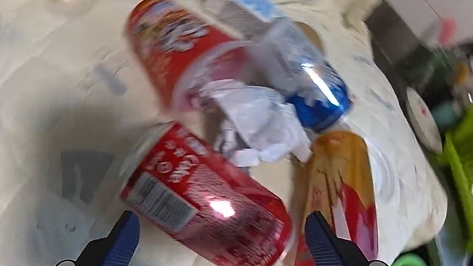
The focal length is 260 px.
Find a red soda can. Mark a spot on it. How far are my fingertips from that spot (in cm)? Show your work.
Where the fingertips would meet: at (221, 214), depth ~ 13.1 cm
Red soda can: at (207, 206), depth ~ 13.9 cm
Ahead = object depth - fingertip depth = 13.9 - 13.1 = 0.8 cm
Right of the fingertips ~ -0.8 cm
Down from the fingertips ~ -0.2 cm
Straight-line distance = sqrt(ahead**2 + right**2 + down**2) = sqrt(0.8**2 + (-0.8)**2 + (-0.2)**2) = 1.1 cm
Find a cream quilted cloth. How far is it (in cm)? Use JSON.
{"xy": [23, 110], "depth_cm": 16.9}
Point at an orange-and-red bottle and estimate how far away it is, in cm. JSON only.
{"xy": [341, 186], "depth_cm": 20.1}
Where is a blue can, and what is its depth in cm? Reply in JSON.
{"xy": [316, 89], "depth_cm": 21.5}
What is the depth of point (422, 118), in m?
0.545
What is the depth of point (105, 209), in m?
0.171
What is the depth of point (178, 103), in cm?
19.8
